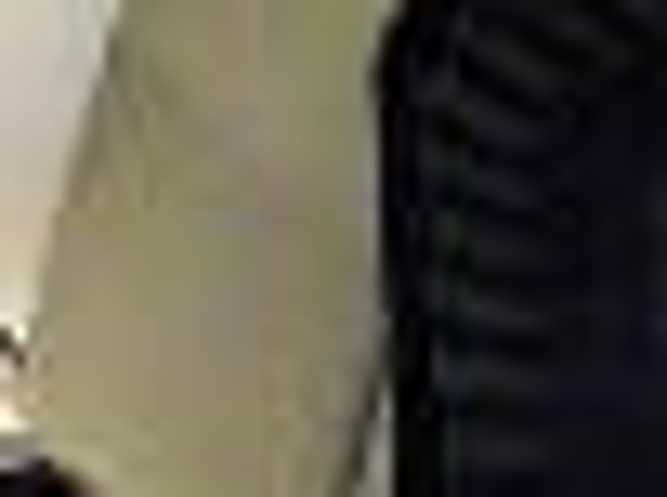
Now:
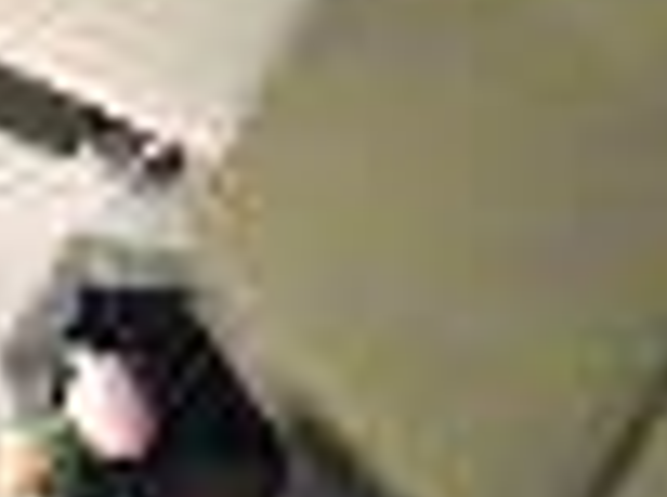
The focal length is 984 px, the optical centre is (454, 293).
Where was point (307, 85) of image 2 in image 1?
[76, 246]
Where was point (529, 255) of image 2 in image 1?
[253, 335]
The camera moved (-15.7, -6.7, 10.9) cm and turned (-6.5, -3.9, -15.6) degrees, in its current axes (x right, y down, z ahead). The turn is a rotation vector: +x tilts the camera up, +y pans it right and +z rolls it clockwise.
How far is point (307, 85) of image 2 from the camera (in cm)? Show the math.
In image 1: (76, 246)
Lens distortion: too large to triangulate
Depth ≈ 93.9 cm
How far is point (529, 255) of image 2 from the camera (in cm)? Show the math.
In image 1: (253, 335)
Lens distortion: small
Corrected for the turn = (253, 335) rotated by (6.5, 3.9, 15.6) degrees = (332, 178)
Shift in x = 332 - 529 = -197 px
Pixels from centre = 332 - 454 = -122 px
Depth = (focal length × move right - pixels from centre × move ahead) / shift = (984 × (-15.7) - (-122) × 10.9) / (-197) = (-15448.8 - (-1329.8)) / (-197) = -14119 / (-197) = 71.7 cm
